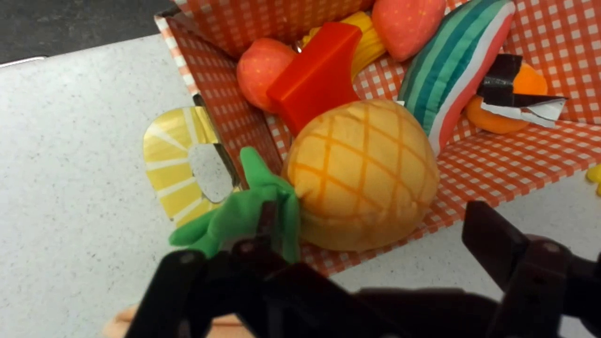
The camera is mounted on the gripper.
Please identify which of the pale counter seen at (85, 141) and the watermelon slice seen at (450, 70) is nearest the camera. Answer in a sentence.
Between the pale counter seen at (85, 141) and the watermelon slice seen at (450, 70), the one more in the foreground is the watermelon slice.
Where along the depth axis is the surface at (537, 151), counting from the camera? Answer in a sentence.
The surface at (537, 151) sits 0.246 m from the camera.
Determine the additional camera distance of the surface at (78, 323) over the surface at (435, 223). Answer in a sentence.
The depth of the surface at (78, 323) exceeds that of the surface at (435, 223) by 0.090 m.
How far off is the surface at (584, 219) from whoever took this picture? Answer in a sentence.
Along the camera's viewing axis, the surface at (584, 219) is 0.328 m out.
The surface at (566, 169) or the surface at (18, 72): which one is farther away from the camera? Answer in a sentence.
When the surface at (566, 169) and the surface at (18, 72) are compared by camera distance, the farther is the surface at (18, 72).
